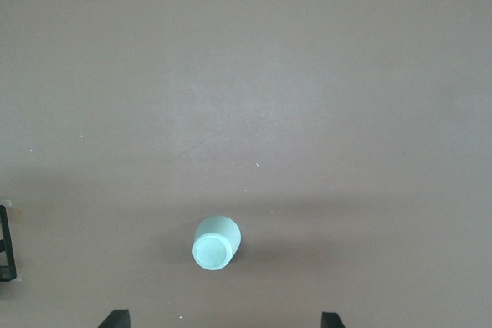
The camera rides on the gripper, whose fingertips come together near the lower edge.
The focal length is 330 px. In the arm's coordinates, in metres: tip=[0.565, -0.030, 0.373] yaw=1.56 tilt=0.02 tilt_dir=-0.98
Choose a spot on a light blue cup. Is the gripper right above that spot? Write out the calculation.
Light blue cup: at (217, 238)
Where the gripper would land: (246, 209)
Gap right in the image ≈ -0.038 m
Gap up in the image ≈ -0.028 m
Image right, in the arm's axes = (cos(yaw), sin(yaw)) = (cos(1.56), sin(1.56)) = (0.011, 1.000)
Image up, in the arm's axes = (-sin(yaw), cos(yaw)) = (-1.000, 0.011)
Move = gap right × image right + gap up × image up = -0.038 × (0.011, 1.000) + (-0.028) × (-1.000, 0.011) = (0.028, -0.038) m
Goal = tip + move = (0.565, -0.030) + (0.028, -0.038) = (0.593, -0.068) m
Distance to move = √(0.028² + (-0.038)²) = 0.047 m
Lined up (within 0.02 m)? 0.047 ≥ 0.02, so no
